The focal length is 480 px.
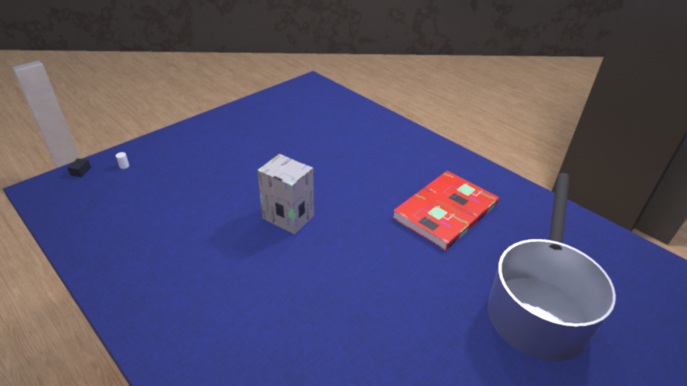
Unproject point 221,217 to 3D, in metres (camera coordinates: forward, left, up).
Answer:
(0.964, 0.244, -0.050)

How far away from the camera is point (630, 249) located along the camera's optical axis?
0.925m

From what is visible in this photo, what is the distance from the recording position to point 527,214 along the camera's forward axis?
3.271 ft

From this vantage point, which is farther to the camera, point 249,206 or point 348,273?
point 249,206

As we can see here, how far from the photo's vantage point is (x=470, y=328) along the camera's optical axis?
30.60 inches

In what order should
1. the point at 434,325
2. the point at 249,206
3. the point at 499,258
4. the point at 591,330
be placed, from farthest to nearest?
1. the point at 249,206
2. the point at 499,258
3. the point at 434,325
4. the point at 591,330

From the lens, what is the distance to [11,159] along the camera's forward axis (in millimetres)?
2281

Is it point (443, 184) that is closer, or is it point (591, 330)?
point (591, 330)

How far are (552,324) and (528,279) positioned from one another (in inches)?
7.09

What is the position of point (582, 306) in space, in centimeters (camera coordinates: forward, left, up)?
(80.7, -40.1, -19.1)

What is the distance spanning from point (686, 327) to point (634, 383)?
16.7cm

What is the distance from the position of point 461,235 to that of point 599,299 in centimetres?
26.2

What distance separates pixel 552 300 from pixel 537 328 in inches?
5.62

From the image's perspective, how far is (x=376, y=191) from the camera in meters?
1.041

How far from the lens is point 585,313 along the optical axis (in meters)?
0.800

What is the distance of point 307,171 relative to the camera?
888 millimetres

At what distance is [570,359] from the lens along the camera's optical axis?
2.421 feet
